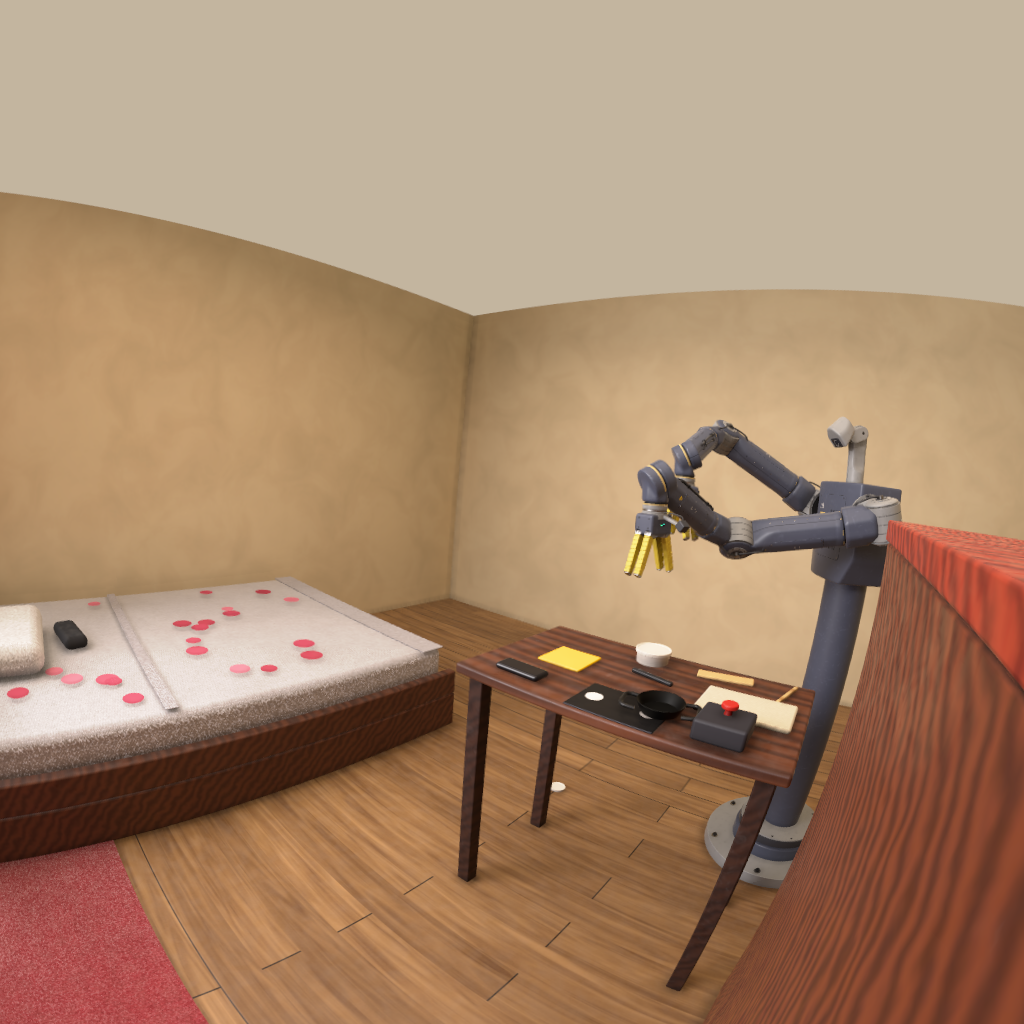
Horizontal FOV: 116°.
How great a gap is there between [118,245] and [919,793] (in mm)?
3605

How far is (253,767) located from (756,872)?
5.994 feet

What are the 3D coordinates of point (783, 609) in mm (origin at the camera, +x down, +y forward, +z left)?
(638, 2945, -1776)

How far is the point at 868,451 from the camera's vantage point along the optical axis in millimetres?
2584

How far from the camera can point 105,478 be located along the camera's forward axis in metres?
2.273

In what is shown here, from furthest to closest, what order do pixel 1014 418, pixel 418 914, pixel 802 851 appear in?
pixel 1014 418, pixel 418 914, pixel 802 851

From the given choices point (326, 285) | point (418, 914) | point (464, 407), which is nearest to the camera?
point (418, 914)

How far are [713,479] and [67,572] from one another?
4.131m

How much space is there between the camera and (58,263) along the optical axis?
1778 mm

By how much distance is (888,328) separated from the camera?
7.983ft

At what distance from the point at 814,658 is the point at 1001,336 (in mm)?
2621

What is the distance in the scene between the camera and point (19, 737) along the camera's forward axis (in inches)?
35.51

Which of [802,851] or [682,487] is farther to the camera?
[682,487]

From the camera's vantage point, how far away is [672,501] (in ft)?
4.023

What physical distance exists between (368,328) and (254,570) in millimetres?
1999

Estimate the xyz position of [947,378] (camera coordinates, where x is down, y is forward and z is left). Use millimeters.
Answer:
(-819, 2217, -2671)

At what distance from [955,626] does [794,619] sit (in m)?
3.145

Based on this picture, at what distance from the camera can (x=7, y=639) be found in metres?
1.200

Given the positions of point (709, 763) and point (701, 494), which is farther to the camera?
point (701, 494)

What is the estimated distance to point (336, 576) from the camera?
3.727 m

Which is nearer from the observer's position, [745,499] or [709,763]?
[709,763]

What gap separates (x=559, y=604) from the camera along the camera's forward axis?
4.023m

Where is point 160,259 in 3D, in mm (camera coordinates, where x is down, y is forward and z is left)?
(-1534, 2286, 2136)
